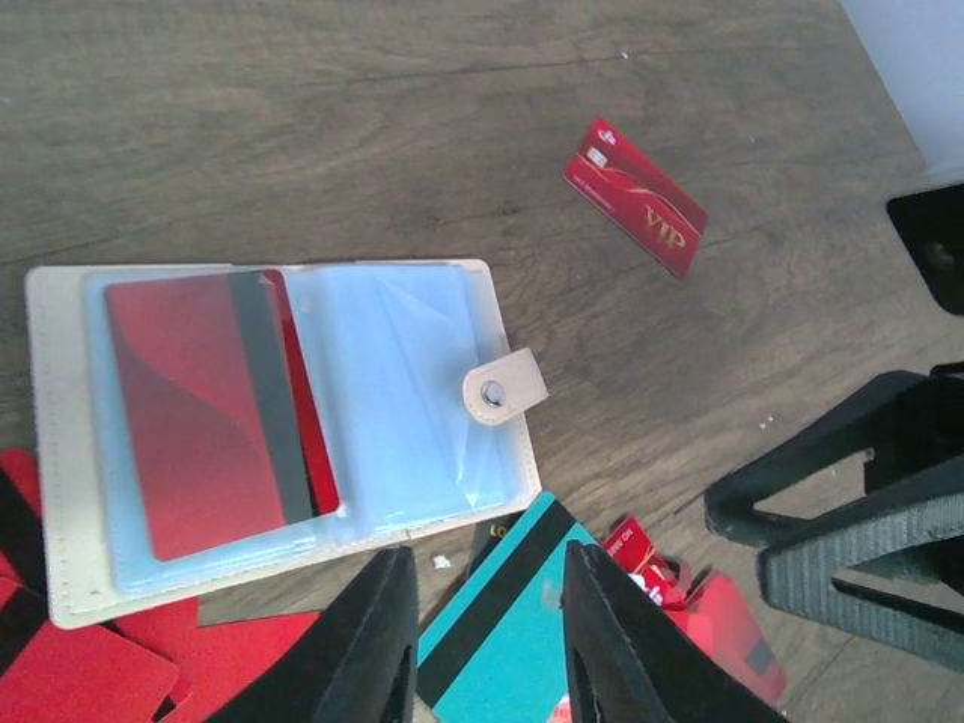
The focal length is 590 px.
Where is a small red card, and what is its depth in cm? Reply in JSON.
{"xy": [636, 196], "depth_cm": 31.5}
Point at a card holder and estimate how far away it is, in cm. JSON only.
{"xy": [61, 452], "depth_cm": 16.4}
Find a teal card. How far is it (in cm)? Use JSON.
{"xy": [512, 603], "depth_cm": 21.7}
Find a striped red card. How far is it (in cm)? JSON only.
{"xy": [211, 414], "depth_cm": 18.1}
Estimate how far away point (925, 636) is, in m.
0.135
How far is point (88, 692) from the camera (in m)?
0.154
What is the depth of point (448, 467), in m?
0.211
